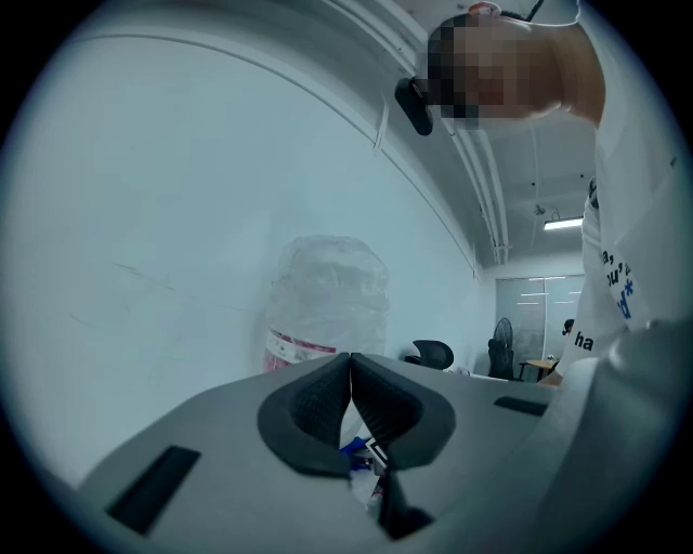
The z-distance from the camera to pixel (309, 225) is 50.1 cm.
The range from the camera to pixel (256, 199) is 39.6 cm.
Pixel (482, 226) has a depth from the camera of 243.5 cm.
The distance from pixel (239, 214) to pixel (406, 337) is 90.8 cm.
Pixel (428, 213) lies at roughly 113.1 cm from the camera.
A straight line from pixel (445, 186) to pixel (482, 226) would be 160.7 cm long.
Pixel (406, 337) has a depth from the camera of 83.0 cm.
